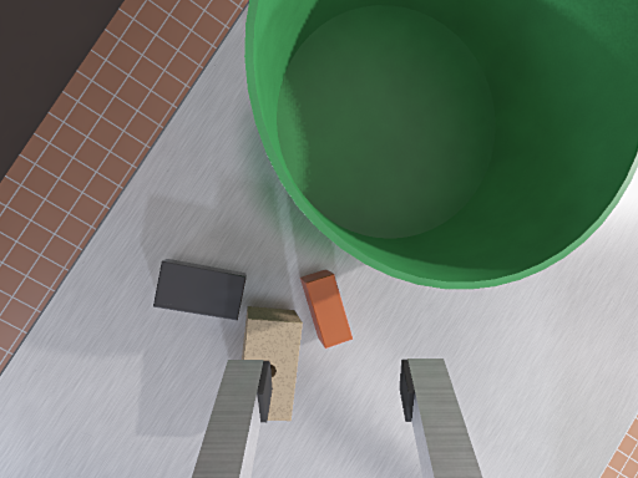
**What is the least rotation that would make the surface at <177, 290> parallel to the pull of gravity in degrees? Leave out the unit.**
90

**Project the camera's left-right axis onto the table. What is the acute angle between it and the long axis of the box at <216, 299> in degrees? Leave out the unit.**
12

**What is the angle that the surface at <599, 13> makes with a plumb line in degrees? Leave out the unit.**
8

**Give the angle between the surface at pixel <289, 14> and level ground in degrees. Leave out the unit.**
80

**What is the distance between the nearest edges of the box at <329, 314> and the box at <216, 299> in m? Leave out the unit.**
0.042

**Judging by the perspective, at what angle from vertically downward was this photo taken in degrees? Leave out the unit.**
10

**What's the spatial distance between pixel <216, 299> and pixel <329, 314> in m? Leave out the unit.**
0.084

